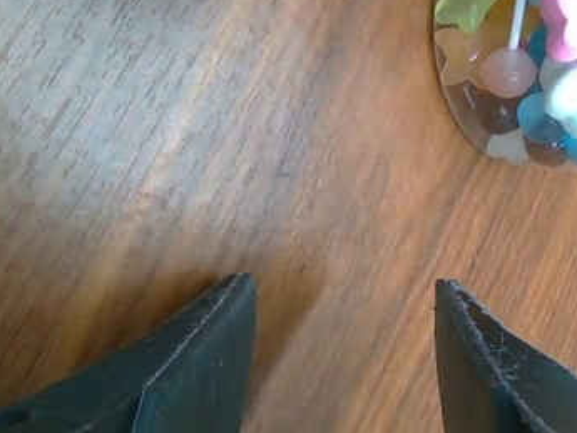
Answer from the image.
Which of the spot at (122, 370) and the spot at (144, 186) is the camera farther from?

the spot at (144, 186)

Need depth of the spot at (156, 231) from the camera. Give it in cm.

about 14.7 centimeters

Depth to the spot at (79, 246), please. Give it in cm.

about 13.9 centimeters

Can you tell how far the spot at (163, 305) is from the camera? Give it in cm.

about 15.0 centimeters

